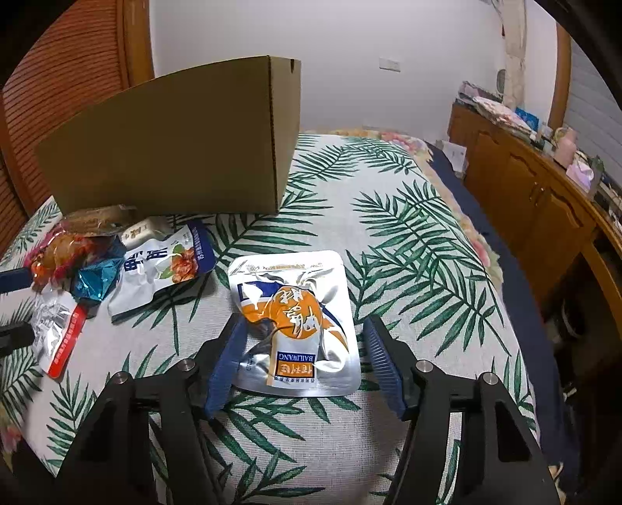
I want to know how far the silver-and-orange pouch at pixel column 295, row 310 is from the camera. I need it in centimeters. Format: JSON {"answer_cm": 11.4}
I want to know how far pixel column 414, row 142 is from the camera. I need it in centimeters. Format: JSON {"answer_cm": 103.4}
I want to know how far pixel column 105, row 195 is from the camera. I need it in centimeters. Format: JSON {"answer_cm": 17.3}
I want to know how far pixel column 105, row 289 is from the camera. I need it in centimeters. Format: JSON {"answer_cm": 13.1}
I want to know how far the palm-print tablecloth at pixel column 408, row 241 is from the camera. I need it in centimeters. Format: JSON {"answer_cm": 17.4}
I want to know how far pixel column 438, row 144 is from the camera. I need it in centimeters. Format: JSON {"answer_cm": 156.2}
